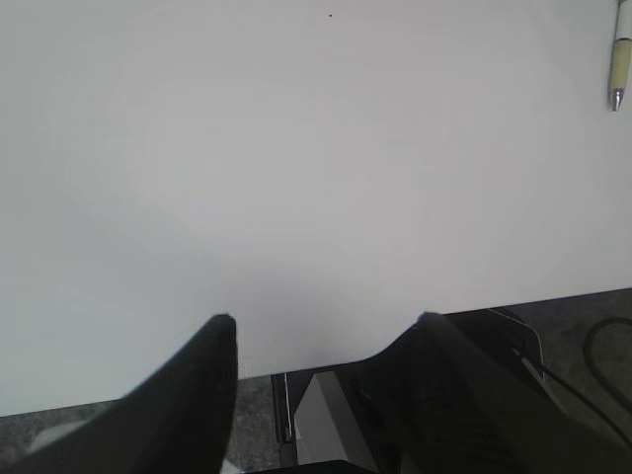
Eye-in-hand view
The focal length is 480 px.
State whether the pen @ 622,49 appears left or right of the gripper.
Right

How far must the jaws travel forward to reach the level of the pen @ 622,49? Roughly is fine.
0.29m

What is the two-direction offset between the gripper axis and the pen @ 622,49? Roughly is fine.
Right: 0.22m; up: 0.06m

